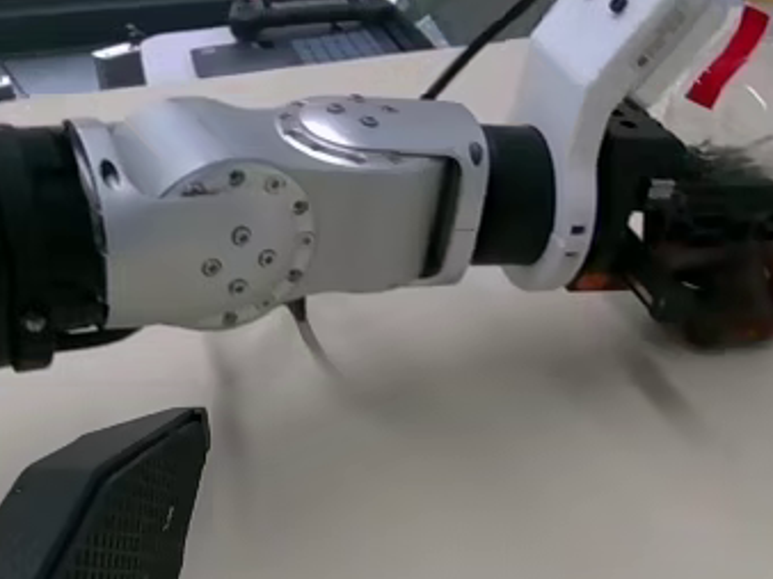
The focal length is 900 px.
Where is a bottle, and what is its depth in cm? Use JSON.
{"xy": [760, 108], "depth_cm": 31.8}
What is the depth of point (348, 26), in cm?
92.3
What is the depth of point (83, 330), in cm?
25.5
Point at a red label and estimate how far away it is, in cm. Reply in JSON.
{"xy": [755, 19], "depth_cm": 31.6}
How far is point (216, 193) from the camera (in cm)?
24.1
